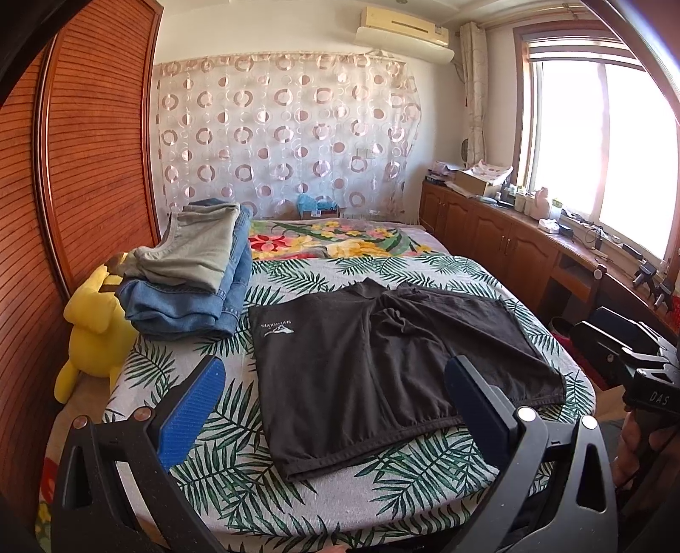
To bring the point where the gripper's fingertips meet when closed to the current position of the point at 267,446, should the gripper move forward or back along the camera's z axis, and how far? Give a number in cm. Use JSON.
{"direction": "forward", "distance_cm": 7.5}

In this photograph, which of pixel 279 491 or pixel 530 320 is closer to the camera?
pixel 279 491

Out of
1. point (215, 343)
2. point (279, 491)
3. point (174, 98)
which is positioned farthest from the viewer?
point (174, 98)

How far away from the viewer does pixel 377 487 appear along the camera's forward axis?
0.576 feet

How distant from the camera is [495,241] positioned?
143.7 cm

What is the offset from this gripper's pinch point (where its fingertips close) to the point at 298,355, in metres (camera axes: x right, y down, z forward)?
(-0.040, 0.045, 0.170)

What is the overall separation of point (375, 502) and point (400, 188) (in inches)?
89.05

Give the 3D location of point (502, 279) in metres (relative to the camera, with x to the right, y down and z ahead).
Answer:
(1.052, -0.047, 1.403)

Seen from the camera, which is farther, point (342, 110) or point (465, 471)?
point (342, 110)

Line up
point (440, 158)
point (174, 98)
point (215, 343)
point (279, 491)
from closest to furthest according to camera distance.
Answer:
1. point (279, 491)
2. point (215, 343)
3. point (174, 98)
4. point (440, 158)

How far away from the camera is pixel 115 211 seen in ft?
2.370

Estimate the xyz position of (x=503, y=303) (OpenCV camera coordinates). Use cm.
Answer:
(30.9, 3.0, 40.9)

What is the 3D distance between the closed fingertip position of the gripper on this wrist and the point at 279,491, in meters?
0.148

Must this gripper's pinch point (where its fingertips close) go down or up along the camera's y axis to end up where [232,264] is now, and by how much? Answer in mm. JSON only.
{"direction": "up", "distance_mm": 68}

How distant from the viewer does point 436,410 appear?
0.774 ft

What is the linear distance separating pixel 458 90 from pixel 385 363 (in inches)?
100.85

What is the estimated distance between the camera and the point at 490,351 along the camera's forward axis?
1.015 ft

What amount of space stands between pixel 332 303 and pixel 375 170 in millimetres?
1924

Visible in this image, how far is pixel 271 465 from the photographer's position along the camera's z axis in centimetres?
18.9

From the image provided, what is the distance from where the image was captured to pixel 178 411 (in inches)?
2.67

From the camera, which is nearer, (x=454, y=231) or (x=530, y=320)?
(x=530, y=320)

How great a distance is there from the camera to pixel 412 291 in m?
0.412

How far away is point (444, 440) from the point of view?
0.212m

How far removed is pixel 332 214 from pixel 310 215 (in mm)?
169

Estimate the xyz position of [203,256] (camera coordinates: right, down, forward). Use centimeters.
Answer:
(-16.5, -3.9, 30.6)

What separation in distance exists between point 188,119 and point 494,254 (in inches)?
95.18

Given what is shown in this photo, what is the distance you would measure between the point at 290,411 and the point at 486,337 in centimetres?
27.3
